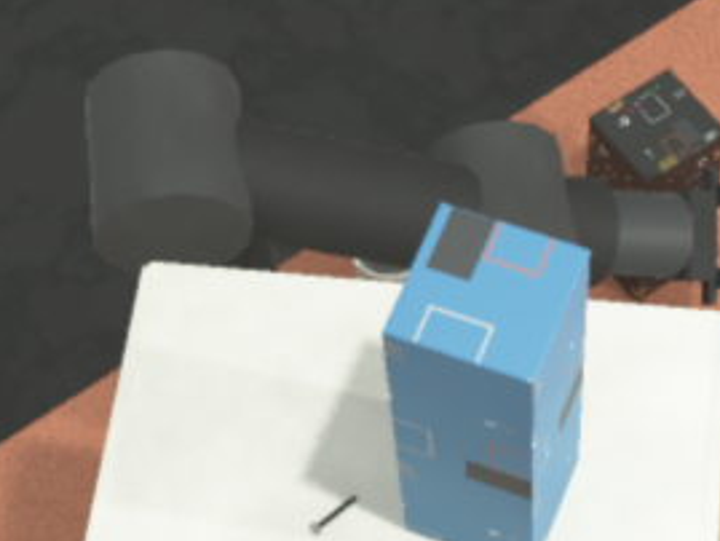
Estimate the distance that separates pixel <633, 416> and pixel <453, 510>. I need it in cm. About 12.7 cm
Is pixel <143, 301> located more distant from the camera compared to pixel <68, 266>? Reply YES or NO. NO
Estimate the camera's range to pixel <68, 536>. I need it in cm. About 171.7 cm
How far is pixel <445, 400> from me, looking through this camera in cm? About 95.2 cm
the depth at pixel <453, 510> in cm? About 105.7 cm
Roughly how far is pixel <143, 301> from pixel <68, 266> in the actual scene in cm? About 161.2 cm
